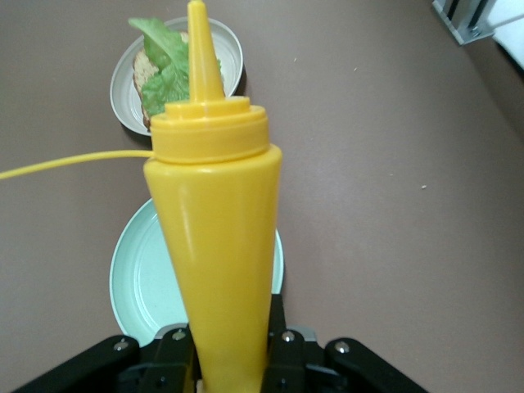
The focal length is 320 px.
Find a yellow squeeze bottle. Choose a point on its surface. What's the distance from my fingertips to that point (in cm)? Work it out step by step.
Where the fingertips would meet: at (243, 313), depth ~ 16.4 cm
Yellow squeeze bottle: at (211, 172), depth ~ 8.1 cm
Forward = object depth - fingertip depth = 8.1 - 16.4 = -8.3 cm
Right of the fingertips ~ -0.2 cm
Down from the fingertips ~ -6.6 cm
Straight-line distance = sqrt(forward**2 + right**2 + down**2) = sqrt((-8.3)**2 + (-0.2)**2 + (-6.6)**2) = 10.6 cm
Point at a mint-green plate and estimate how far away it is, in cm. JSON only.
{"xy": [146, 299], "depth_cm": 35.3}
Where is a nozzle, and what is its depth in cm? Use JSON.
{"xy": [206, 88], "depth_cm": 8.6}
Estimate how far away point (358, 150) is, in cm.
37.0
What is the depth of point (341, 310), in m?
0.32
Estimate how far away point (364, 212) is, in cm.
34.4
